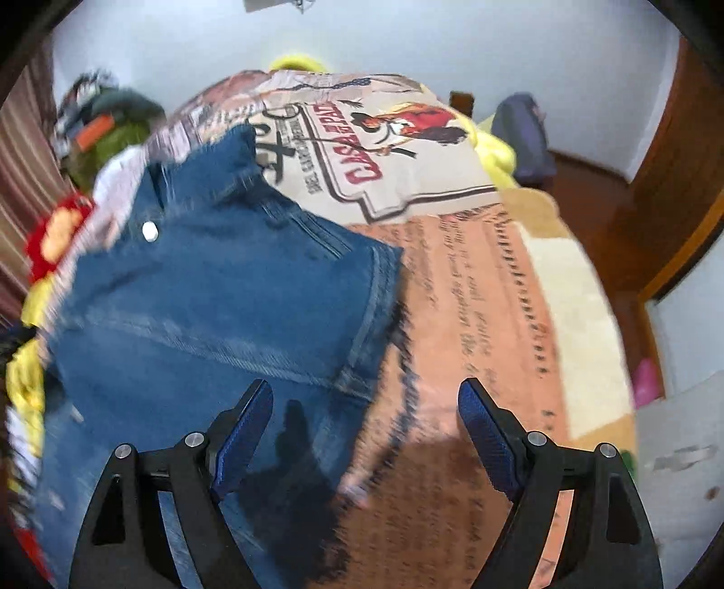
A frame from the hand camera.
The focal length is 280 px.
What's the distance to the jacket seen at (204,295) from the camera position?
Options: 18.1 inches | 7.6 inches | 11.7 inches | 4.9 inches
7.6 inches
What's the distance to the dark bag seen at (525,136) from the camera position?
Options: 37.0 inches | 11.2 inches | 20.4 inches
37.0 inches
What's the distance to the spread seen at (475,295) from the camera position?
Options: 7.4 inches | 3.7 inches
7.4 inches
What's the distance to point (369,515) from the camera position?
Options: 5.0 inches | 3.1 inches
5.0 inches
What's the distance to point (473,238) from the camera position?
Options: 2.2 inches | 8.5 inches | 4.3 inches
8.5 inches
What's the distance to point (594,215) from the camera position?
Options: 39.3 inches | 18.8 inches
39.3 inches
